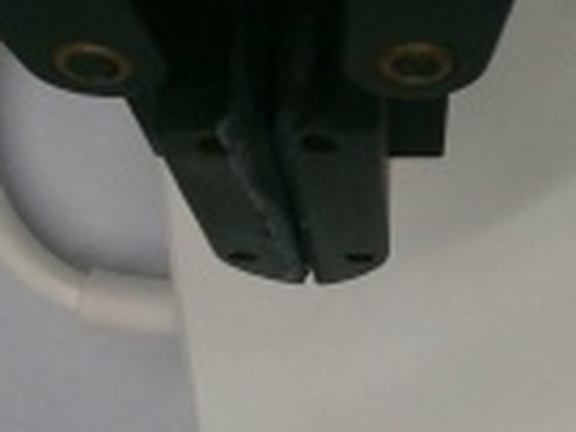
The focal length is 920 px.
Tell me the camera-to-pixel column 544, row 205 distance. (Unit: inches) 5.2 inches
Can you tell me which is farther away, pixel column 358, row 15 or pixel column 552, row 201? pixel column 552, row 201
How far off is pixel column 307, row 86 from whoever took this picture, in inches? 3.2 inches
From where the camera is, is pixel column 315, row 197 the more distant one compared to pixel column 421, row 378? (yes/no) no
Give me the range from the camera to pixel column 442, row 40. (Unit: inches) 2.8 inches
